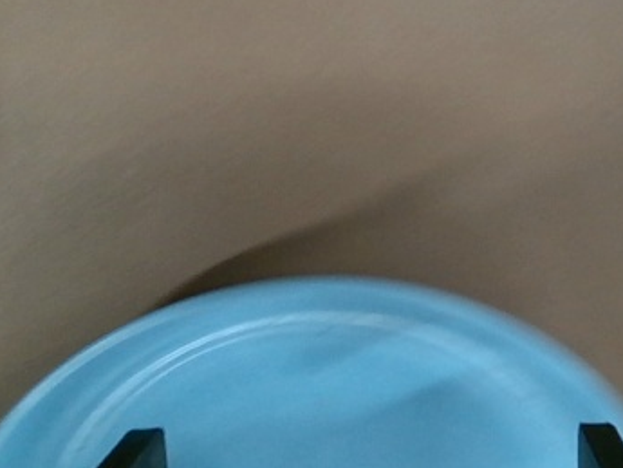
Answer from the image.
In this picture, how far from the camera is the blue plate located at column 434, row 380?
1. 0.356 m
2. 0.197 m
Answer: 2. 0.197 m
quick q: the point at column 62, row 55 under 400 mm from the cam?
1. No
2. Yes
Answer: 2. Yes
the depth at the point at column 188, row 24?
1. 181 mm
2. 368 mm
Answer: 1. 181 mm
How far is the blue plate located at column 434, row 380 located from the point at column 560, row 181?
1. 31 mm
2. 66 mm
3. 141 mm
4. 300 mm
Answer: 2. 66 mm
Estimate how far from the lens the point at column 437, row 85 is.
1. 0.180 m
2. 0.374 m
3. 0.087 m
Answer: 1. 0.180 m
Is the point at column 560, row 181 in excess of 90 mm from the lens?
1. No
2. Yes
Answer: 2. Yes
